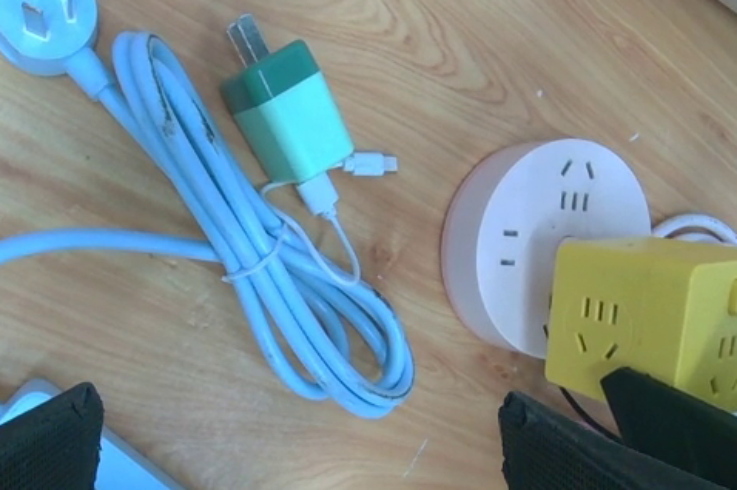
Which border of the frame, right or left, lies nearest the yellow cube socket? right
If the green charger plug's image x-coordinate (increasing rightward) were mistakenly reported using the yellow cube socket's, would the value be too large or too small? too large
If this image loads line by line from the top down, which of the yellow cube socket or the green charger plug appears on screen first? the green charger plug
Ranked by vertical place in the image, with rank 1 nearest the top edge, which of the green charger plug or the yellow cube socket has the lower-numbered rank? the green charger plug
